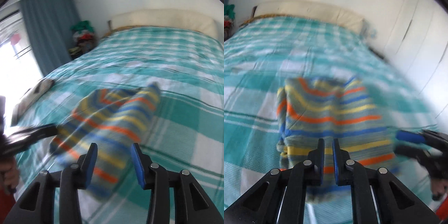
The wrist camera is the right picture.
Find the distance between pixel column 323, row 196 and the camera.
approx. 0.107 metres
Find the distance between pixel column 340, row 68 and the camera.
approx. 0.382 metres
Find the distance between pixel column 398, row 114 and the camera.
approx. 0.304 metres
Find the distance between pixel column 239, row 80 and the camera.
approx. 0.187 metres
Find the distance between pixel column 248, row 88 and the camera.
approx. 0.186 metres
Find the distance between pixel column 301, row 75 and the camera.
approx. 0.276 metres
